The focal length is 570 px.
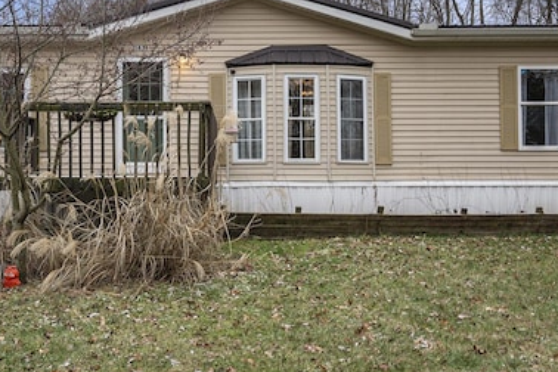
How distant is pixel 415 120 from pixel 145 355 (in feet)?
25.2

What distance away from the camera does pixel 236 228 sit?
25.4ft

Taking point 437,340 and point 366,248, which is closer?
point 437,340

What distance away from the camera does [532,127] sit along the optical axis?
10.5 meters

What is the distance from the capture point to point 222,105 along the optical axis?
31.9ft

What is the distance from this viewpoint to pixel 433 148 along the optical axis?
1038 centimetres

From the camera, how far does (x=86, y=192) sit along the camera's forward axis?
6958mm

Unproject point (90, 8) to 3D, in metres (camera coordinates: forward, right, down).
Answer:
(5.96, -2.04, -1.93)

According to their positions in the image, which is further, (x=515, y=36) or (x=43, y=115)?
(x=515, y=36)

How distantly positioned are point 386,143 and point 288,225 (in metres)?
3.16

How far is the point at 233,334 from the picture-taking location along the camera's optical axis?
13.9 ft

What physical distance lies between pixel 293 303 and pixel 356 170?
5326mm

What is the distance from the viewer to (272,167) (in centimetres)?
970

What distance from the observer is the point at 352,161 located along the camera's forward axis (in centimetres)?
998

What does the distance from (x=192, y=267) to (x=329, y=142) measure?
4802 mm

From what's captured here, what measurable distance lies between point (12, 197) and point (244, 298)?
2.67m

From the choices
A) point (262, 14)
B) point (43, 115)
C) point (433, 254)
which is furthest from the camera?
point (262, 14)

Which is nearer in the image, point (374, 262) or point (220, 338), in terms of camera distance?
point (220, 338)

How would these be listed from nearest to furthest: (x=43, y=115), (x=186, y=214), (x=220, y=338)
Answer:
(x=220, y=338), (x=186, y=214), (x=43, y=115)

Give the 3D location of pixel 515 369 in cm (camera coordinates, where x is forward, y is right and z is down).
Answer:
(371, 146, 114)

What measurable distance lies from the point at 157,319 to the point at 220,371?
113 cm

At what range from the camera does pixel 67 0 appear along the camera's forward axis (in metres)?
5.58

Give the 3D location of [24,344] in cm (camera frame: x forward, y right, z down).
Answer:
(397, -181, 112)
